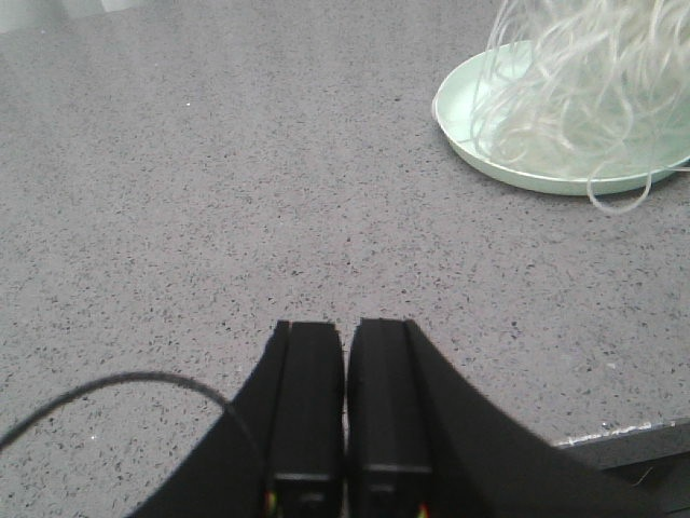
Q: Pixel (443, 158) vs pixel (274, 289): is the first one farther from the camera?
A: Yes.
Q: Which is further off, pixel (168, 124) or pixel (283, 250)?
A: Pixel (168, 124).
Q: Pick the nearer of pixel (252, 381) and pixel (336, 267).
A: Pixel (252, 381).
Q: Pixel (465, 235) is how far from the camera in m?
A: 0.33 meters.
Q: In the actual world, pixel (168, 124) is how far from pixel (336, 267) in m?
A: 0.25 meters.
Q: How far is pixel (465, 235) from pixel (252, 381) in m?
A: 0.26 meters.
